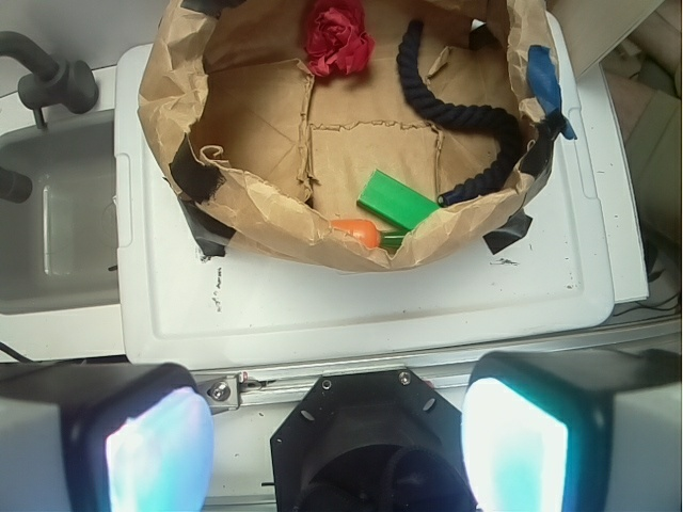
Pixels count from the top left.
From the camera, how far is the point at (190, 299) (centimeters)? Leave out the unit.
29.2

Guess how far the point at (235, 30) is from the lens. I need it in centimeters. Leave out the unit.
27.5

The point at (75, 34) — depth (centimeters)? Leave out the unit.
29.7

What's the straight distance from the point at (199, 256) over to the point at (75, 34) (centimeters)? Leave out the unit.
24.2

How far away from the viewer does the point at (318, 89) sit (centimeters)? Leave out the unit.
30.1

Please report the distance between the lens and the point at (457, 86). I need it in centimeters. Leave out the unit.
28.8

